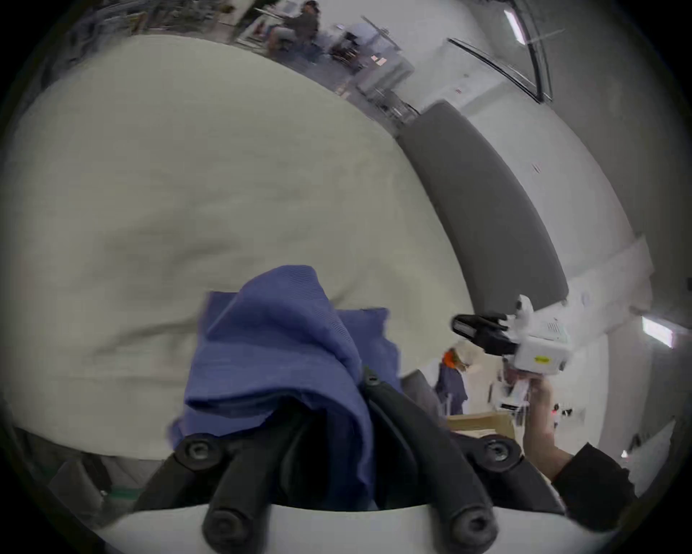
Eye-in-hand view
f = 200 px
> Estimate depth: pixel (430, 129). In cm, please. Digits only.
104.8
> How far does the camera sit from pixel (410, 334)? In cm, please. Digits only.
45.9
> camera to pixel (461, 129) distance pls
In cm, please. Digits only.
89.4
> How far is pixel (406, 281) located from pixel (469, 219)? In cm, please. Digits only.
67.9
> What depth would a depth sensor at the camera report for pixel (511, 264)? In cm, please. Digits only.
75.3
